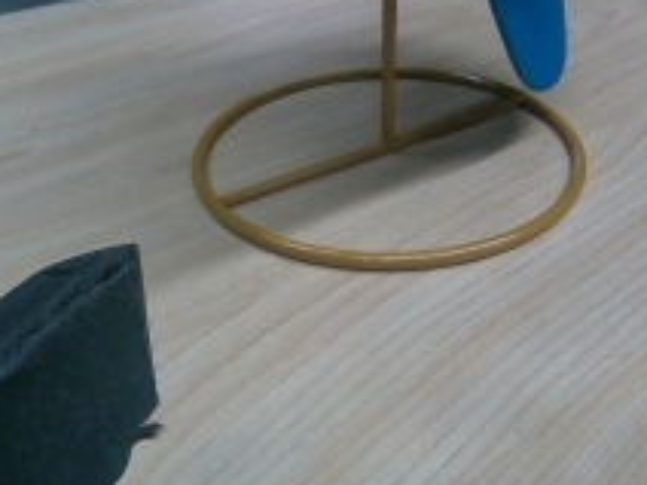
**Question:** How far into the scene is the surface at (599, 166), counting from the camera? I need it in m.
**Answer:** approximately 0.26 meters

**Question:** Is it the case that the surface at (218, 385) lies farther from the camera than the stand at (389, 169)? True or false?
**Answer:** false

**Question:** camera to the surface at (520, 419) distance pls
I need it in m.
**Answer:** approximately 0.16 meters

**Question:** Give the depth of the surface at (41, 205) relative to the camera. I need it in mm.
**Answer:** approximately 262 millimeters

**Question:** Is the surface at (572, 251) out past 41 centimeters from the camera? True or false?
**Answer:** false

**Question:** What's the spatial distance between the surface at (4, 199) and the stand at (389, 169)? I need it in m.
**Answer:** approximately 0.15 meters

